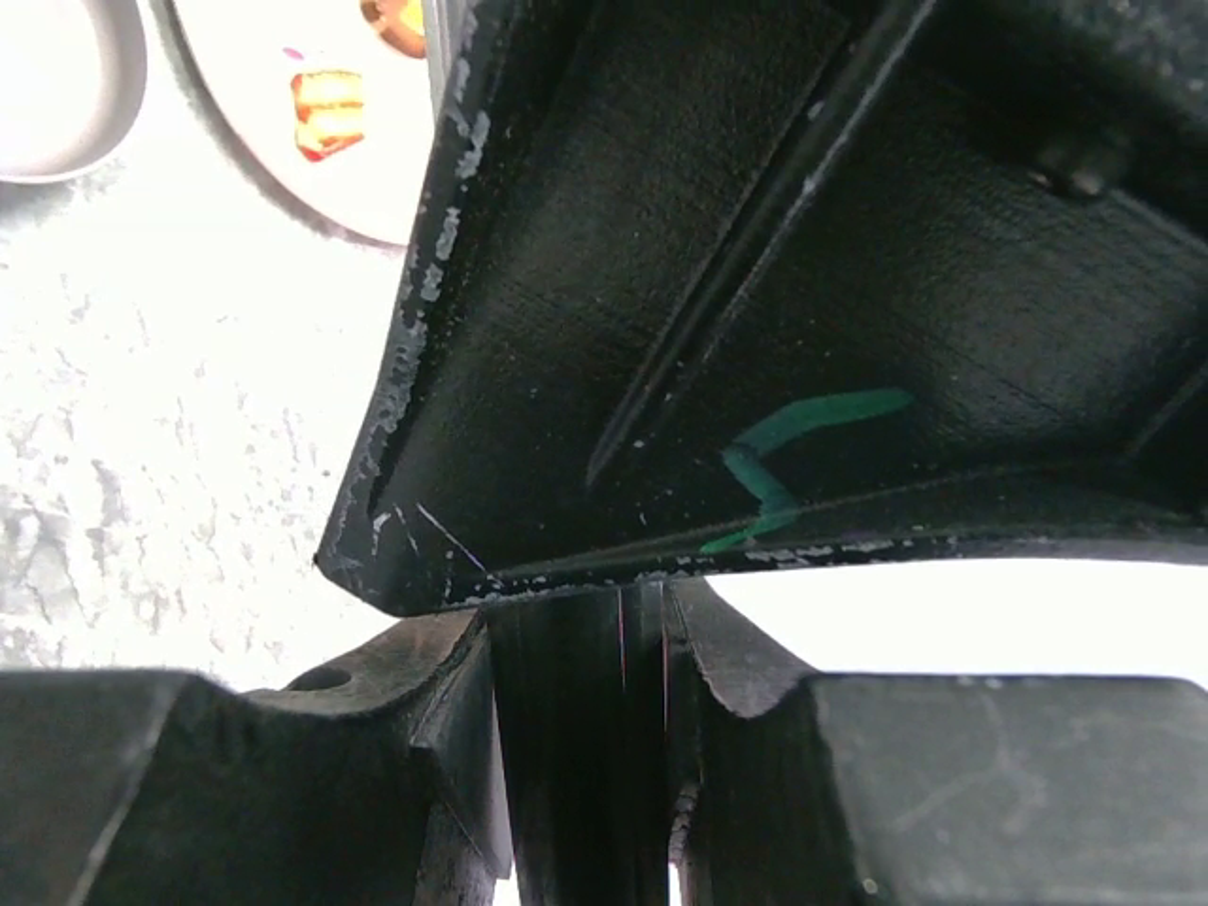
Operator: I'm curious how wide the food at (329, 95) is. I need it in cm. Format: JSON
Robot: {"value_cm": 3.1}
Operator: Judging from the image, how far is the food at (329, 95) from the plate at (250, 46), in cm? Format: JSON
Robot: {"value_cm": 3.6}
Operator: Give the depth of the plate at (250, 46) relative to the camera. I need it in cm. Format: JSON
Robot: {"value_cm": 30.8}
